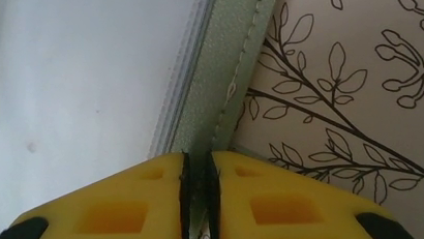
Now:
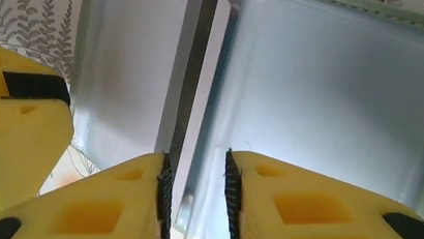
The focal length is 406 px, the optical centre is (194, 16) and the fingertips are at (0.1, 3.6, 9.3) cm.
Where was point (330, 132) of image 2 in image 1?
[91, 76]
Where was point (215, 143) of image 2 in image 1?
out of view
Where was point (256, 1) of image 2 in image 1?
out of view
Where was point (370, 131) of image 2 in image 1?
[129, 73]
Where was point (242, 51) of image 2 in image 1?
out of view
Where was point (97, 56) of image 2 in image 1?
out of view
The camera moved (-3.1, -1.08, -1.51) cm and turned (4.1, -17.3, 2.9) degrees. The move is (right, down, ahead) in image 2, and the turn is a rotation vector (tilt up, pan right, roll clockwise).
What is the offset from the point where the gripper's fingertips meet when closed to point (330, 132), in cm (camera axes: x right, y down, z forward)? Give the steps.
Match in image 1: (91, 76)
Lens distortion: small
Corrected for the turn = (91, 76) rotated by (-4.1, 17.3, -2.9) degrees = (219, 106)
Disparity in x = 219 - 330 = -111 px
Pixels from centre = 219 - 194 = 25 px
Depth = (focal length * move right - pixels from centre * move ahead) / disparity = (406 * (-3.1) - 25 * (-1.51)) / (-111) = (-1258.6 - (-37.75)) / (-111) = -1220.85 / (-111) = 11.0 cm
Right of the camera = (x - centre x) * depth / focal length = (330 - 194) * 11.0 / 406 = 3.7 cm
Down from the camera = (y - centre y) * depth / focal length = (132 - 16) * 11.0 / 406 = 3.1 cm
Offset = (right, down, depth) - fingertips = (3.7, 3.1, 11.0) - (0.1, 3.6, 9.3) = (3.6, -0.5, 1.7) cm
Between the fingers? no
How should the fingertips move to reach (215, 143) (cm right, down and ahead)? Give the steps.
Match in image 1: out of view, so can't triangulate
Estimated depth ~ 13.7 cm
Right of the camera = (x - centre x) * depth / focal length = (215 - 194) * 13.7 / 406 = 0.7 cm
Down from the camera = (y - centre y) * depth / focal length = (143 - 16) * 13.7 / 406 = 4.3 cm
Offset = (right, down, depth) - fingertips = (0.7, 4.3, 13.7) - (0.1, 3.6, 9.3) = (0.6, 0.7, 4.4) cm
Between the fingers? no
